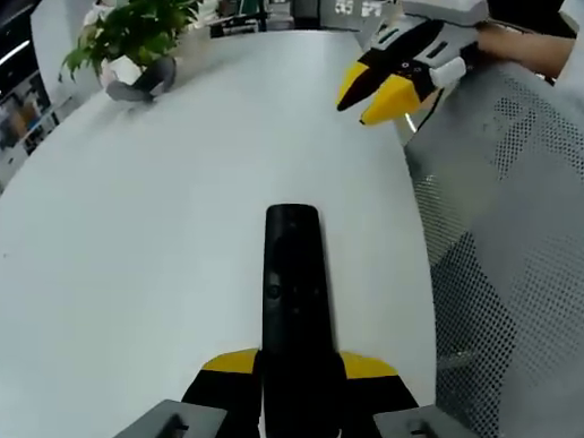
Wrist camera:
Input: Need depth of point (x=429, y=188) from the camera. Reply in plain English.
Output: Its depth is about 0.209 meters.
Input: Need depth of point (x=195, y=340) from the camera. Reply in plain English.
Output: Its depth is about 0.129 meters.
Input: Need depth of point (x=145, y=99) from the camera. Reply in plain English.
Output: Its depth is about 0.374 meters.
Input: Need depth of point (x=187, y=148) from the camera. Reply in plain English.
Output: Its depth is about 0.261 meters.
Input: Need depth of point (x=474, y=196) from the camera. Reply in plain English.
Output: Its depth is about 0.159 meters.
